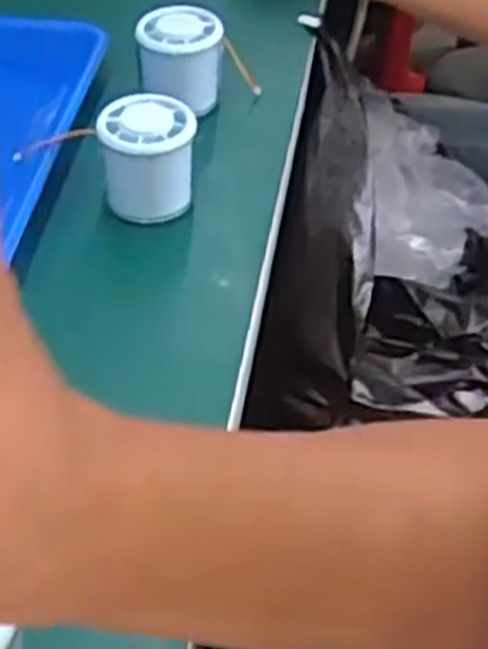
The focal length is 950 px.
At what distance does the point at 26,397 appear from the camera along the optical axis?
0.455 ft

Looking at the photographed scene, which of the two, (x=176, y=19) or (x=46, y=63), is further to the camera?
(x=46, y=63)

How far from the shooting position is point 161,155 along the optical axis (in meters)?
0.522

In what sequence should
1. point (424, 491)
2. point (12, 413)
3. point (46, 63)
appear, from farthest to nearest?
point (46, 63), point (424, 491), point (12, 413)

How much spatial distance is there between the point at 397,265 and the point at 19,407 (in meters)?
0.755

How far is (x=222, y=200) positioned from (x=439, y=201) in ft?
1.144

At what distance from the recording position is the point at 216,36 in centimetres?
60.5

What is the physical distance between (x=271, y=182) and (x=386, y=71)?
148.4 centimetres

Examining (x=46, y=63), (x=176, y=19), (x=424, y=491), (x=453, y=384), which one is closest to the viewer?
(x=424, y=491)

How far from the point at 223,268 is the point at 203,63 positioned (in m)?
0.160

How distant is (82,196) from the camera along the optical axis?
55.9 cm

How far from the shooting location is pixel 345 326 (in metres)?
0.700

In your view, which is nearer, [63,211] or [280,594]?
[280,594]

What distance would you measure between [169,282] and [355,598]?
36.1 centimetres

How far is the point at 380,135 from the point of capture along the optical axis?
2.978 feet

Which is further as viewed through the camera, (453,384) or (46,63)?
(453,384)

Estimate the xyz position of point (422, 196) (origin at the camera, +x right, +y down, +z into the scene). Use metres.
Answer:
(0.162, -0.119, 0.886)

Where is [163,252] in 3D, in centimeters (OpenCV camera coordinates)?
(-4.9, -4.4, 57.9)

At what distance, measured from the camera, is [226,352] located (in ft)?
2.039

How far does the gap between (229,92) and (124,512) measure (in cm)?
49.8

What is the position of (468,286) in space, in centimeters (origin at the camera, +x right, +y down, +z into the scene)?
(21.2, -3.7, 92.4)

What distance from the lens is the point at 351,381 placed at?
2.367 ft

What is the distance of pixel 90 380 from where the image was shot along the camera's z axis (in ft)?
2.092
